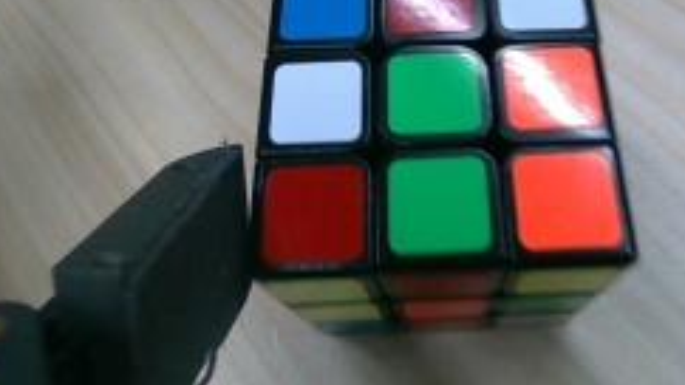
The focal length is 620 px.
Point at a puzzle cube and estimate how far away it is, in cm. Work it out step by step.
Location: (442, 202)
Edges: (257, 152), (611, 139)
Apparent size = √((611 − 257)² + (152 − 139)²) = 354 px
Actual size ≈ 5.4 cm
Depth = focal length × actual size ÷ apparent size = 620 × 5.4 ÷ 354 = 9.5 cm
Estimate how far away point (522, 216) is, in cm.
8.9
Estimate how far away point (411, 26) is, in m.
0.104
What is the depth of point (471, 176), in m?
0.092
